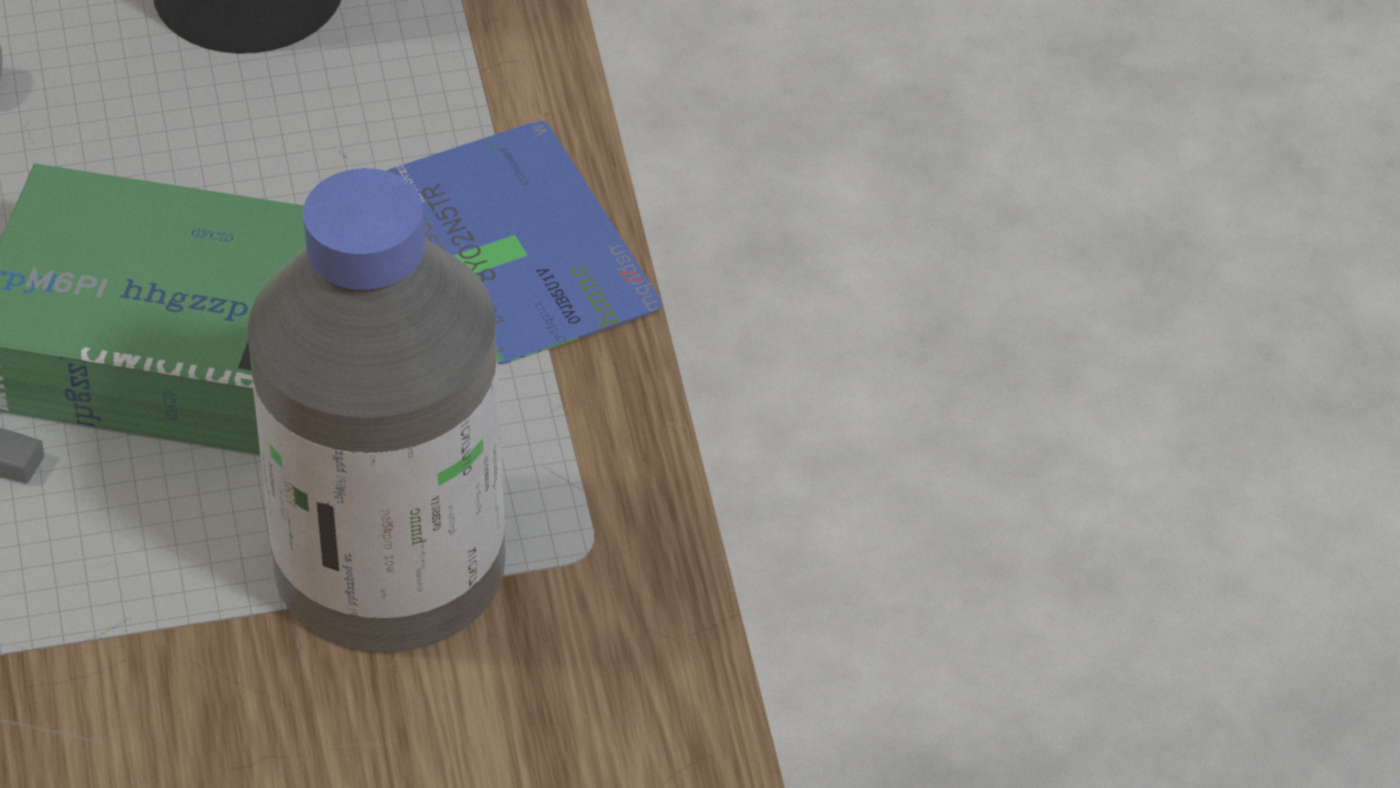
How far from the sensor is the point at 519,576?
1147 mm

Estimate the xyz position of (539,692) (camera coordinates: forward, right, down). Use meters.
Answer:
(1.120, -0.043, 0.080)

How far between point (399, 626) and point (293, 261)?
0.366ft

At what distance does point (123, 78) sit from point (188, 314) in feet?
0.436

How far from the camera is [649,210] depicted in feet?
7.271

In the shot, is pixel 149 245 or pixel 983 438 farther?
pixel 983 438

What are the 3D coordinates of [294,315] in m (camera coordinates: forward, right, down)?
(1.058, -0.103, -0.020)

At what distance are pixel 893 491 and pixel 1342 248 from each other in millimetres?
296

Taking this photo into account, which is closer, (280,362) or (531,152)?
(280,362)

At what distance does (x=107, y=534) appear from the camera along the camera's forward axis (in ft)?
3.788

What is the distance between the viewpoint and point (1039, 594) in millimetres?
2045

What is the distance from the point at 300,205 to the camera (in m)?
1.198

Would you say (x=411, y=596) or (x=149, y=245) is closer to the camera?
(x=411, y=596)

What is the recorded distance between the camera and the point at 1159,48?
2.302 m

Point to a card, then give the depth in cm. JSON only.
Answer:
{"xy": [530, 238], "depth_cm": 123.0}

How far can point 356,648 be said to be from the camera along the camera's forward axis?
3.701 feet

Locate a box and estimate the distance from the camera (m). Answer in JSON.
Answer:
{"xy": [137, 304], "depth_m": 1.172}

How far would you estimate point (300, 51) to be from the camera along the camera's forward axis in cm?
128.3

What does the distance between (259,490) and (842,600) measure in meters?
0.900
